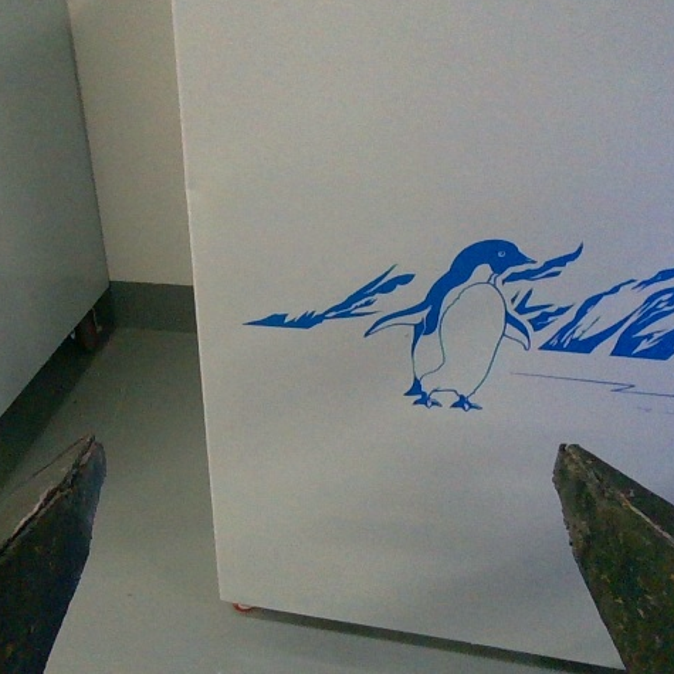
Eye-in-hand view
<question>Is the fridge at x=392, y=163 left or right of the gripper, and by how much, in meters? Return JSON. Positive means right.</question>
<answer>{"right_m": 0.059}</answer>
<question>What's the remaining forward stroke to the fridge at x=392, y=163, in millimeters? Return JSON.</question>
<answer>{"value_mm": 260}</answer>
